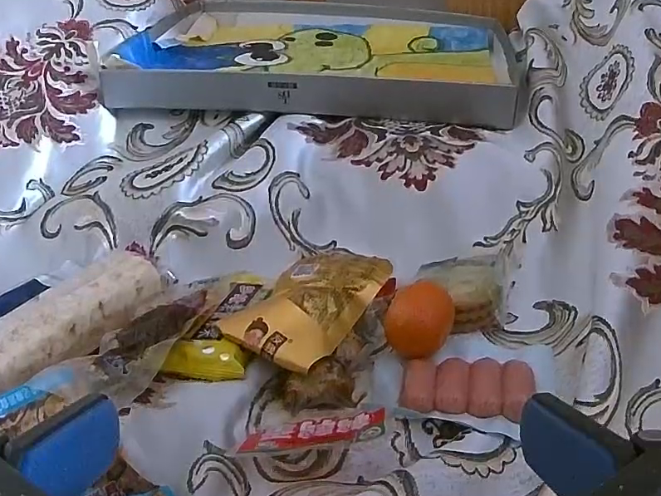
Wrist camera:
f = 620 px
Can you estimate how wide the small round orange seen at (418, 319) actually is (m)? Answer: 0.034 metres
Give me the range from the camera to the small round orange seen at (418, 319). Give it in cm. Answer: 28.8 centimetres
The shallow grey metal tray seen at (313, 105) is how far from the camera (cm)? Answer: 47.6 centimetres
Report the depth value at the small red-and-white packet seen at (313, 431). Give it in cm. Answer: 24.7 centimetres
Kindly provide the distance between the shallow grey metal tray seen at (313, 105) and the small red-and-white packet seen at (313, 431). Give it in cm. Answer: 29.5 centimetres
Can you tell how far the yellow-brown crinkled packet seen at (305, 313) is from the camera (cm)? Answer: 28.5 centimetres
